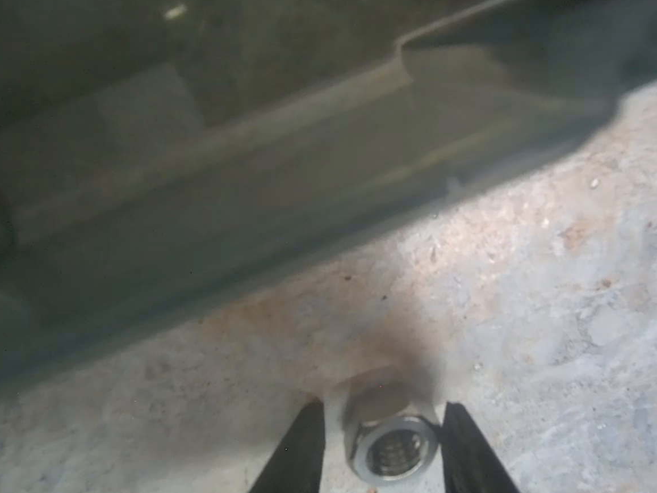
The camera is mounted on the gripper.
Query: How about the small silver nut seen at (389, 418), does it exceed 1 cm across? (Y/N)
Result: Y
